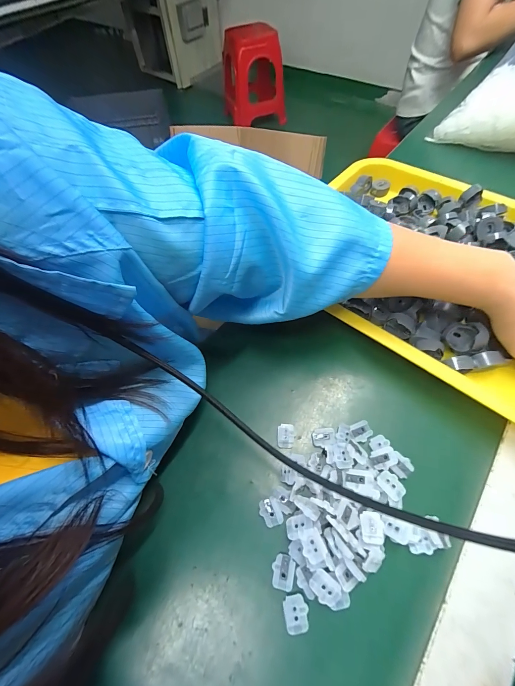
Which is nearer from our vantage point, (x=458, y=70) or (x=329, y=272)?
(x=329, y=272)

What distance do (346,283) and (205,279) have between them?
11.5cm

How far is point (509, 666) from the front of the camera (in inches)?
7.52

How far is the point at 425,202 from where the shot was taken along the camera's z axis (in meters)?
0.420

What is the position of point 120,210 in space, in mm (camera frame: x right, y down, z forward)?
(-78, -75, 162)

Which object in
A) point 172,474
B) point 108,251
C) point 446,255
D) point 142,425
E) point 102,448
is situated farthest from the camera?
point 172,474

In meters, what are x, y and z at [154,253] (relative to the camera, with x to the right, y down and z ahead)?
(-0.066, -0.057, 0.184)

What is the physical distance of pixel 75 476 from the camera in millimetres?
182

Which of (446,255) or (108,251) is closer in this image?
(108,251)

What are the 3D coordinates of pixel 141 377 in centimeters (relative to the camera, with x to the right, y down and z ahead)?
(-9.3, 2.8, 23.0)

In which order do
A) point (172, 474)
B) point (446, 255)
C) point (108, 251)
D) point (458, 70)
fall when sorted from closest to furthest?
point (108, 251) → point (446, 255) → point (172, 474) → point (458, 70)

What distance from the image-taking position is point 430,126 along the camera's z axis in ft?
1.791

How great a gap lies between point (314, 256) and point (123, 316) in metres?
0.143

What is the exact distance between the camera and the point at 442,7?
0.768 metres

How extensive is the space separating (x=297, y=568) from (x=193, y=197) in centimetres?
27.8

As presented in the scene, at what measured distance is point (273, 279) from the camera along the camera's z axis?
244 mm

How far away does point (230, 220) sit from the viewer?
0.195 m

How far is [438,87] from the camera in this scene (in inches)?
34.12

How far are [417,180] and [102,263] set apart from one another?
464 mm

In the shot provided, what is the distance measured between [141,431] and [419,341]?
270 mm

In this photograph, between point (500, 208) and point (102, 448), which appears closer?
point (102, 448)

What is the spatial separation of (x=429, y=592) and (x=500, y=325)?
22.4 cm

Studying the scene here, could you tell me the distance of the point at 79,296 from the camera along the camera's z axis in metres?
0.159
